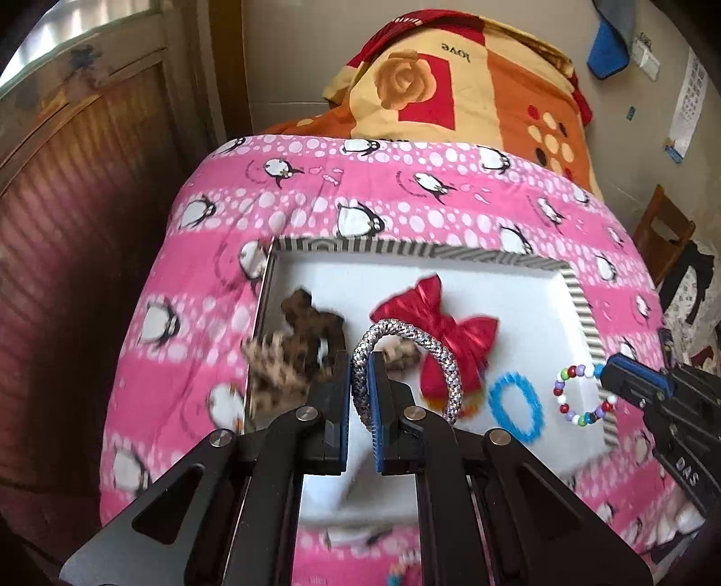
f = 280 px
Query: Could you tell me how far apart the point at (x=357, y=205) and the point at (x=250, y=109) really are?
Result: 0.509 m.
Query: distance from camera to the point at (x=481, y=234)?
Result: 0.294 m.
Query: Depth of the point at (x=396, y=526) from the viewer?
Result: 0.152 m.
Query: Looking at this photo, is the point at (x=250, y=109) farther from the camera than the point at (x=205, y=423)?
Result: Yes.
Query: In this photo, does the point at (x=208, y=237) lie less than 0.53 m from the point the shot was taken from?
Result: Yes.
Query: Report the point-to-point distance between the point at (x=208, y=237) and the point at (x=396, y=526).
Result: 0.311 m.
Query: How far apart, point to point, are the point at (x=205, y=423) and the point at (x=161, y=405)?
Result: 0.045 m.
